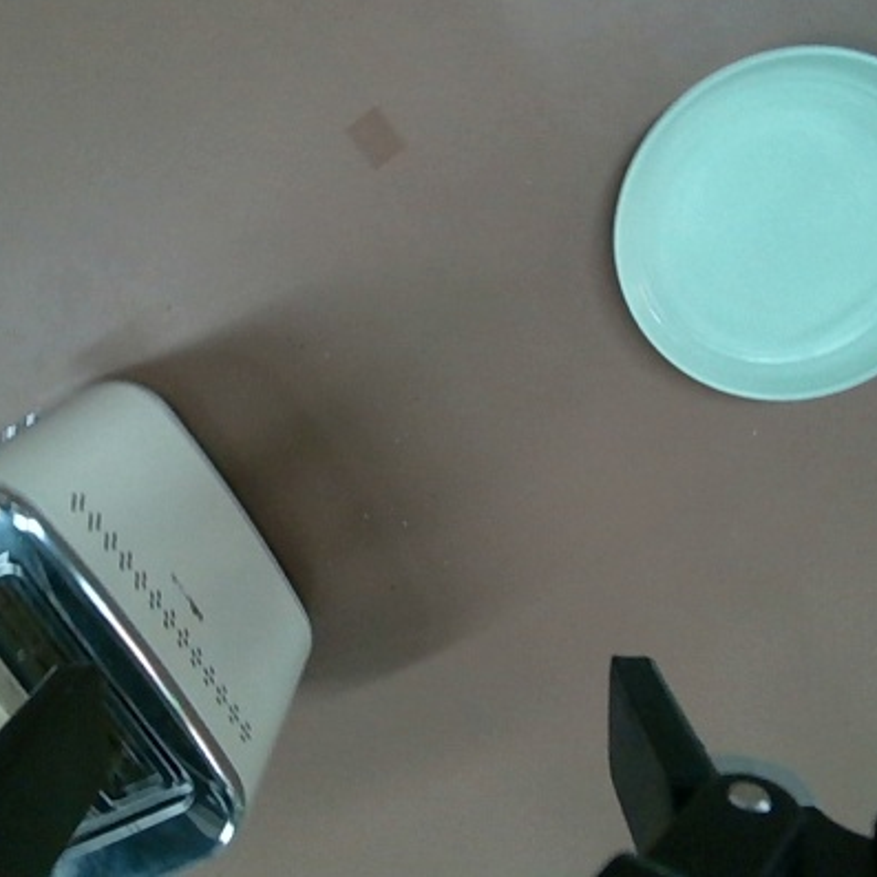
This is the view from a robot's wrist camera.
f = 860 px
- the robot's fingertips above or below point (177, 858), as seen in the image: above
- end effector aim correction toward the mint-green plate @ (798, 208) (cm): 23.2 to the right and 11.8 up
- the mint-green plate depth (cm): 49.6
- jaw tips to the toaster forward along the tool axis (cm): 26.5
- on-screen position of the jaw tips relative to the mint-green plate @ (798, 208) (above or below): below
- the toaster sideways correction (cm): 15.7 to the left
